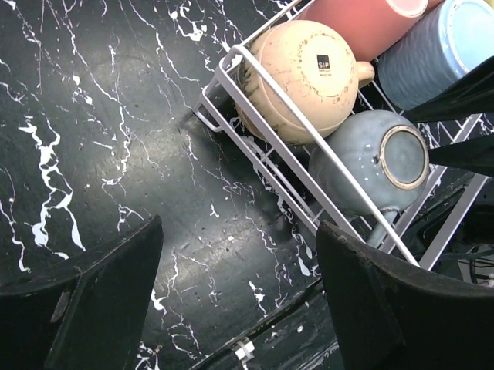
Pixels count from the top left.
> When the tan mug at [307, 58] is moved to the blue cup at [450, 42], does it go right or left in the photo?
Right.
> moving the gripper 2 in forward: do the fingertips end up short of the tan mug at [307, 58]?
Yes.
